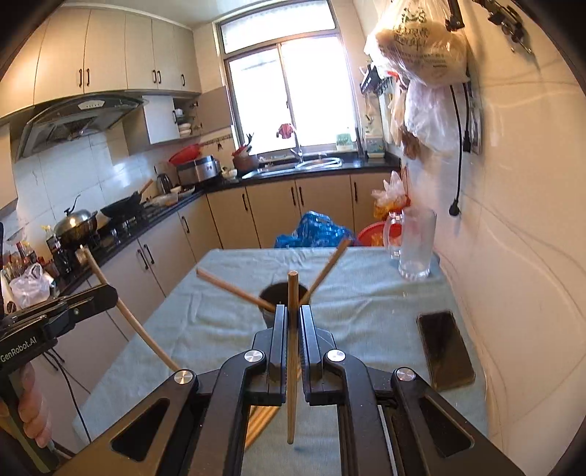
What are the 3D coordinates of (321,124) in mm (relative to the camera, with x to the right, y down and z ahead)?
(292, -1146, 1758)

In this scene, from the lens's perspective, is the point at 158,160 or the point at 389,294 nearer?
the point at 389,294

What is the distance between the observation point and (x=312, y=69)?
4.945ft

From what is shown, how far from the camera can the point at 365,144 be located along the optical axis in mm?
1589

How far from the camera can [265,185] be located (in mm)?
1521

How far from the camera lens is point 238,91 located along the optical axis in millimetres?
1751

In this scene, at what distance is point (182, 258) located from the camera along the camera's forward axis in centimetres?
141.5

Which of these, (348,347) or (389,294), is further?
(389,294)

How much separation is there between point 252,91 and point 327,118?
775 millimetres

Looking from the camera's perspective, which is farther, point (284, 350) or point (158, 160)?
point (158, 160)

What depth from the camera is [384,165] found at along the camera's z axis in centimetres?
129.1

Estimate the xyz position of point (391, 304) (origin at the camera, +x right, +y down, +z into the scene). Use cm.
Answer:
(20.6, 10.5, 41.3)

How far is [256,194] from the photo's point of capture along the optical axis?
1.572m

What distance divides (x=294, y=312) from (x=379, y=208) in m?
1.213

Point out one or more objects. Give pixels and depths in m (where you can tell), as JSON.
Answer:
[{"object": "cloth-covered table", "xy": [366, 293], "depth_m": 0.457}, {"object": "upright chopstick", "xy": [292, 293]}, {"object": "dark phone", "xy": [445, 350], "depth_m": 0.282}, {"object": "glass mug", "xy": [416, 242]}]

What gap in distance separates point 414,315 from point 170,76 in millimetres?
2176

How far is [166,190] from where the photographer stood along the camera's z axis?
5.547ft

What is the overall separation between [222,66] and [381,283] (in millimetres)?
2333
